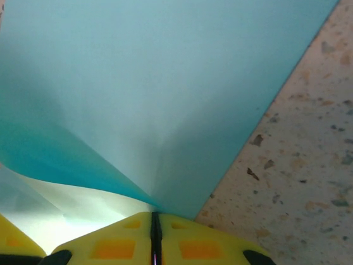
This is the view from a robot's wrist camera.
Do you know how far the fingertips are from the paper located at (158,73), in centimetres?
My estimate: 5.6 cm.

